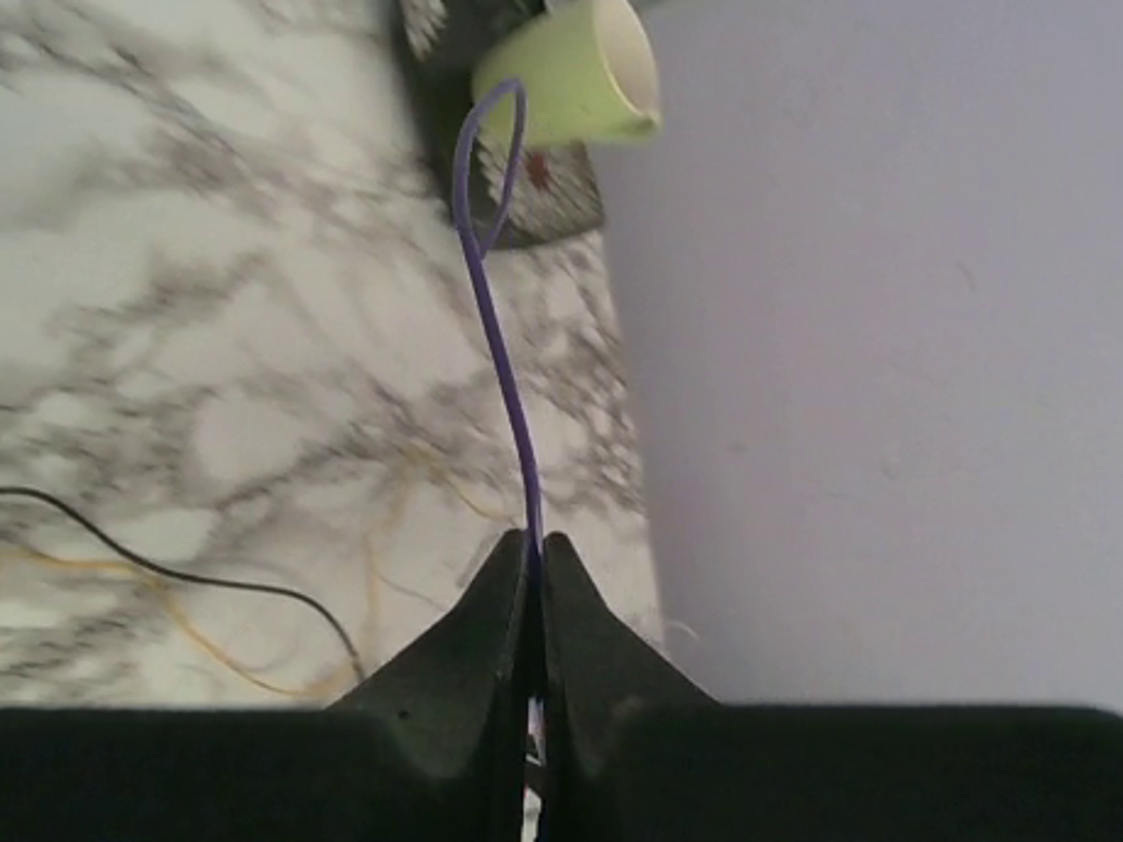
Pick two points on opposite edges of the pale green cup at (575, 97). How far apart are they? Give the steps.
Real span ≈ 8.5 cm
Edge pixels: (537, 17), (597, 141)
Span in the image = √((597 − 537)² + (141 − 17)²) = 138 px
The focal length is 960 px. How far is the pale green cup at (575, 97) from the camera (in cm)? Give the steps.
Distance = focal length × real span ÷ span in the image = 960 × 8.5 ÷ 138 = 59.1 cm
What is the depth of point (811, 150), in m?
0.777
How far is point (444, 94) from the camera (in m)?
0.608
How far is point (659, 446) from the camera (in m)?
0.854
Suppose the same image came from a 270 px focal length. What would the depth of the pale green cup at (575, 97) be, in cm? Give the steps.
Distance = focal length × real span ÷ span in the image = 270 × 8.5 ÷ 138 = 16.6 cm
